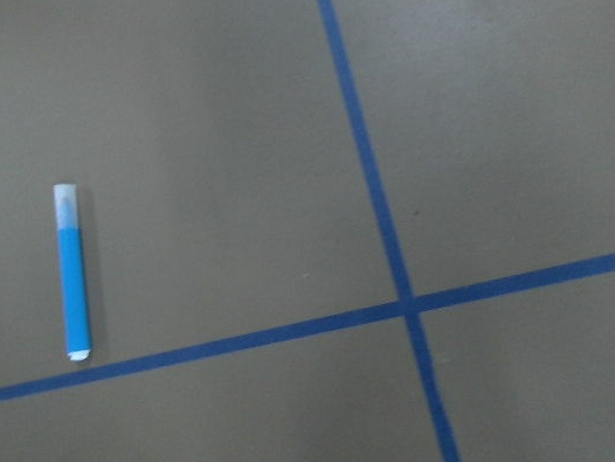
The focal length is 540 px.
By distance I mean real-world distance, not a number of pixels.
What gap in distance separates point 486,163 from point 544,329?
10.6 cm

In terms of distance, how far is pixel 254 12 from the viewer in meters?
0.39

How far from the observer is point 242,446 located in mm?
364

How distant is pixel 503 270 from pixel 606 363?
0.246 feet

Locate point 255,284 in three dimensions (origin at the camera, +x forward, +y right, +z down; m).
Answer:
(0.372, -0.036, 0.037)

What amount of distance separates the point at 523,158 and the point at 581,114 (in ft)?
0.14

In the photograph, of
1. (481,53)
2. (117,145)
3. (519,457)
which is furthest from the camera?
(117,145)

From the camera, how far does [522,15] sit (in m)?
0.35

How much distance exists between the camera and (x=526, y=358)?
326 millimetres

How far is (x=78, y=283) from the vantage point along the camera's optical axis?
39.9cm

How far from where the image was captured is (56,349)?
1.333 ft

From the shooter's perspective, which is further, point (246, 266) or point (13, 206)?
point (13, 206)

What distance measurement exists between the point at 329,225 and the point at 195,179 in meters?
0.11

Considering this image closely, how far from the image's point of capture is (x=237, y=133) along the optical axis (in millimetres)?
387

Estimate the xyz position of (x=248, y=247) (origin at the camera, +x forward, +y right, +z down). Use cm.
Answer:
(37.6, -4.1, 1.1)

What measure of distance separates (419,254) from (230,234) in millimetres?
130

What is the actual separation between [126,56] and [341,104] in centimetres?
18.0

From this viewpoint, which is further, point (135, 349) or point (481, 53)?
point (135, 349)

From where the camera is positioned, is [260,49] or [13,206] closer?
[260,49]

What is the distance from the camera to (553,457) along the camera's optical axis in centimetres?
31.8

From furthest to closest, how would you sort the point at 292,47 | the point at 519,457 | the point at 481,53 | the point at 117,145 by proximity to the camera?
the point at 117,145, the point at 292,47, the point at 481,53, the point at 519,457

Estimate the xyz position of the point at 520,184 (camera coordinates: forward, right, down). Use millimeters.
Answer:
(336, 132, -29)

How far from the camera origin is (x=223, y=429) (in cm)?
36.8
